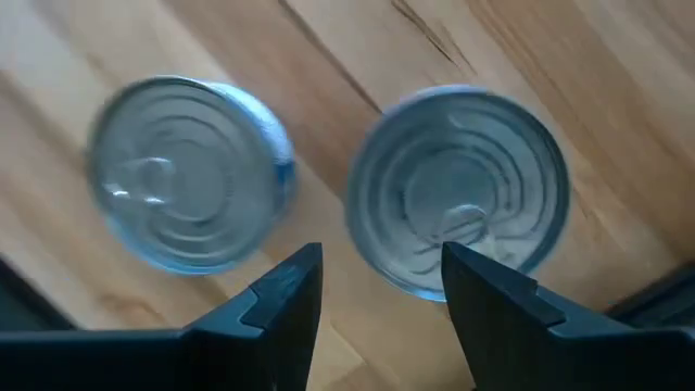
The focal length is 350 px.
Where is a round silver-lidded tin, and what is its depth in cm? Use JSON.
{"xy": [191, 161], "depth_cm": 15.2}
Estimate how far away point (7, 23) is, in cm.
17.6
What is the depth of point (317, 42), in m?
0.160
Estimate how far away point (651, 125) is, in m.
0.152
